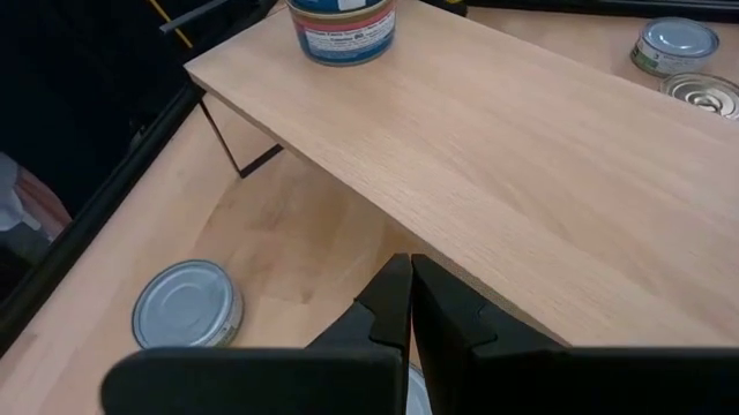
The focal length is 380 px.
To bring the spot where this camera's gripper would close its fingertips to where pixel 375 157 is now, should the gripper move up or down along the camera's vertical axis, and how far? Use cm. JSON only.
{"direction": "up", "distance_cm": 5.4}

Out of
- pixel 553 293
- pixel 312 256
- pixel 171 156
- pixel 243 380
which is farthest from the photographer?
pixel 171 156

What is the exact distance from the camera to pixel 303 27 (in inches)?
10.81

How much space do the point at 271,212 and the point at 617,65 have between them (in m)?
0.496

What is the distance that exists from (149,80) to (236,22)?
121.8 centimetres

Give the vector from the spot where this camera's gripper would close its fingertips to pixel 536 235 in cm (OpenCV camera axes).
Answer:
(7.9, -0.6, 9.3)

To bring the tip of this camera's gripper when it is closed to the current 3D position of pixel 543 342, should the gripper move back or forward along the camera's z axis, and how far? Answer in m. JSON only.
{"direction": "back", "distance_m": 0.051}

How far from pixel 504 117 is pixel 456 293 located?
0.205m

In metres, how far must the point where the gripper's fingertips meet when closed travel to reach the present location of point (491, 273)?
0.098

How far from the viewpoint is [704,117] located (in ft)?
0.785

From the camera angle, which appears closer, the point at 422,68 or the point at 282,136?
the point at 282,136

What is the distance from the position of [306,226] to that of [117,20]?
152.0 cm

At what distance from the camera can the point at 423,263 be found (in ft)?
0.325

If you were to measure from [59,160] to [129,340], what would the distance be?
116.4 cm

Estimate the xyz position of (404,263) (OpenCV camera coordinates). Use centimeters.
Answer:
(0.8, 1.4, 9.9)

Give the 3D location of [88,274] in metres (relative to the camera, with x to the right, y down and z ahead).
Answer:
(-0.293, 0.066, 0.381)

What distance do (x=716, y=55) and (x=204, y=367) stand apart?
2.307ft

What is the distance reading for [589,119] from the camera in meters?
0.246

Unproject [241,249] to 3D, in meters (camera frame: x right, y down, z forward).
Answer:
(-0.135, 0.040, 0.387)

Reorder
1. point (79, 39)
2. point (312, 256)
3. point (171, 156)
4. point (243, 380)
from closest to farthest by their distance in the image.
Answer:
point (243, 380) < point (312, 256) < point (171, 156) < point (79, 39)

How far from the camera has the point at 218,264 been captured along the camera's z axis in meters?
0.379

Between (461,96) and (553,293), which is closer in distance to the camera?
(553,293)

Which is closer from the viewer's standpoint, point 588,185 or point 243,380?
point 243,380

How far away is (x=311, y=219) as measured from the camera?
40.1 cm

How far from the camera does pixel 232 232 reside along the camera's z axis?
40.0 centimetres

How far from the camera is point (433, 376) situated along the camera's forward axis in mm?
82

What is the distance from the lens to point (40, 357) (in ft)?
1.107
